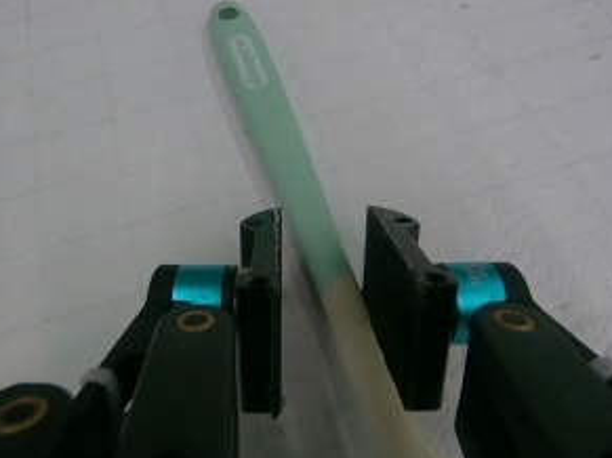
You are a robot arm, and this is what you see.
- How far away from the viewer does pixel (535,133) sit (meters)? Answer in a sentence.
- I'd say 0.134 m.
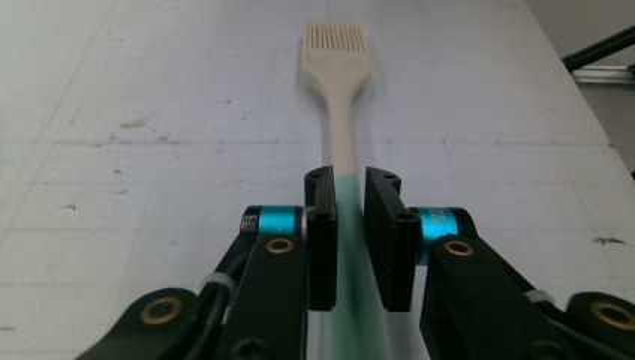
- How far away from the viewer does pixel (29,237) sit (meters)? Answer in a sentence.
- I'd say 0.117 m.
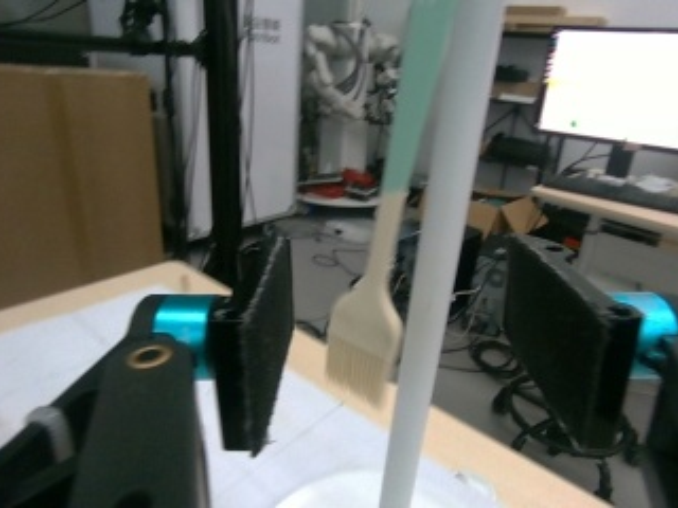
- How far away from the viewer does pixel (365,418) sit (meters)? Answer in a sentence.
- I'd say 0.490 m.
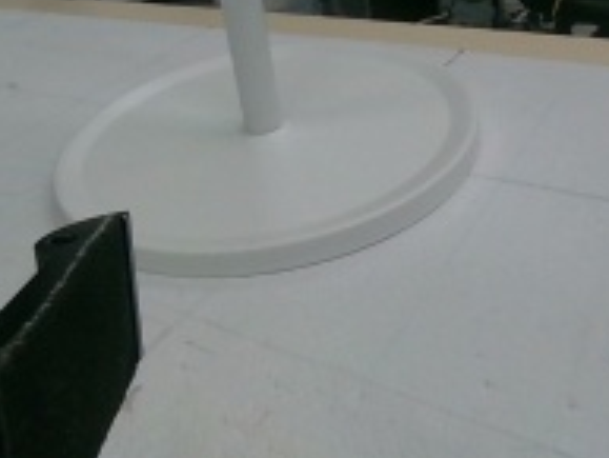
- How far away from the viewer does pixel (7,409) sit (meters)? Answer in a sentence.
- I'd say 0.066 m.
